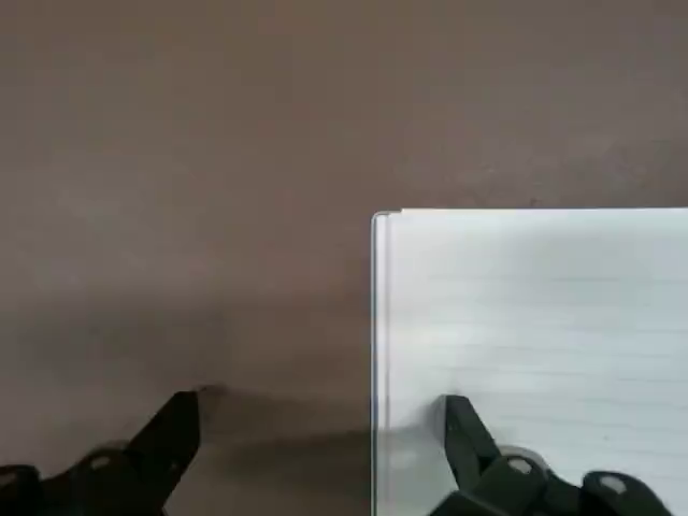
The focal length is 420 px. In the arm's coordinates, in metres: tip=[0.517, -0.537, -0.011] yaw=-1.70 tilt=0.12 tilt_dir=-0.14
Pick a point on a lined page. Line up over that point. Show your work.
Lined page: at (538, 344)
Going straight down, the gripper lands at: (323, 399)
Offset right in the image ≈ 0.076 m
Offset up in the image ≈ 0.022 m
Image right, in the arm's axes = (cos(yaw), sin(yaw)) = (cos(-1.70), sin(-1.70)) = (-0.129, -0.992)
Image up, in the arm's axes = (-sin(yaw), cos(yaw)) = (0.992, -0.129)
Move = offset right × image right + offset up × image up = 0.076 × (-0.129, -0.992) + 0.022 × (0.992, -0.129) = (0.012, -0.078) m
Target = tip + move = (0.517, -0.537) + (0.012, -0.078) = (0.529, -0.615) m
Length of the move = √(0.012² + (-0.078)²) = 0.079 m
Already lined up (within 0.02 m)? 0.079 ≥ 0.02, so no
